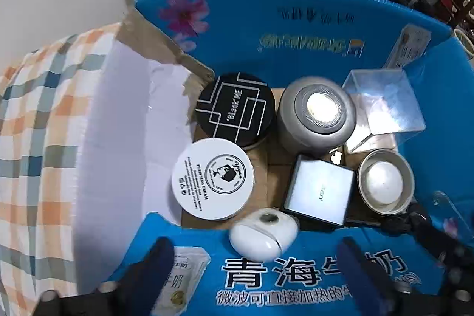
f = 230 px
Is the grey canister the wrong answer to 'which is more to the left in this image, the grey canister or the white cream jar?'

yes

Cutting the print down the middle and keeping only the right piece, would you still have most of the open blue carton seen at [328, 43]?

yes

